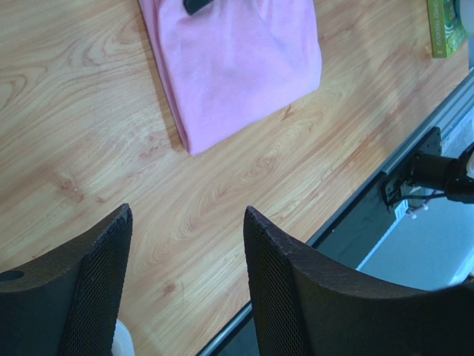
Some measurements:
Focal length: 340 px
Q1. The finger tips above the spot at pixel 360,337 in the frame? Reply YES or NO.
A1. YES

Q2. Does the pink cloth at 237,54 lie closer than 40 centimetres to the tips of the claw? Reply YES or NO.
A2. YES

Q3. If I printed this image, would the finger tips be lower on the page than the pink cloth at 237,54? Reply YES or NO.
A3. YES

